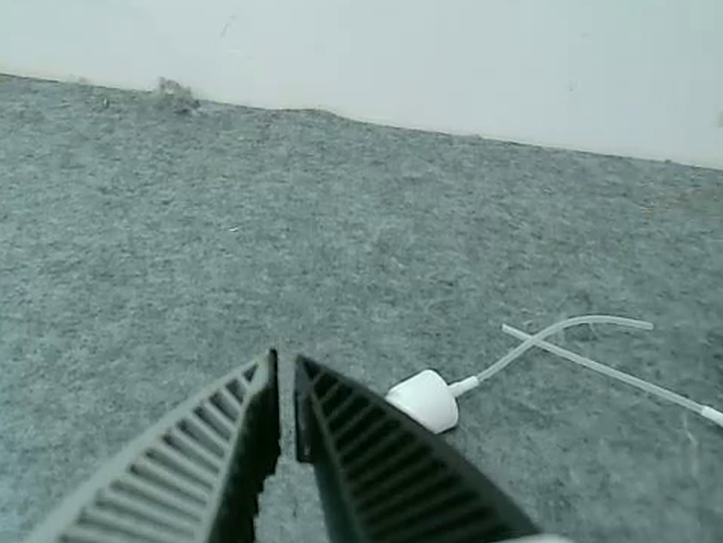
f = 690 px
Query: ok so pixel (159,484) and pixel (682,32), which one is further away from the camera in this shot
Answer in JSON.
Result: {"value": "pixel (682,32)"}
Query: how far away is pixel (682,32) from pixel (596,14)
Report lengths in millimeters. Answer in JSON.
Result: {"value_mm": 54}
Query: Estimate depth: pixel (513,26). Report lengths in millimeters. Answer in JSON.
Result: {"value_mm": 431}
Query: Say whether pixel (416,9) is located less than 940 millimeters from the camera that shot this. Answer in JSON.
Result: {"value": true}
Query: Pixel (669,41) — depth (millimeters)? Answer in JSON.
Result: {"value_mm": 426}
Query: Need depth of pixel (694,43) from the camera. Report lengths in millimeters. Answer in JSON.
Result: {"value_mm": 426}
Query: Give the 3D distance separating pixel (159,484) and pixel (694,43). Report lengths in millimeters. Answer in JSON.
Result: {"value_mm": 439}
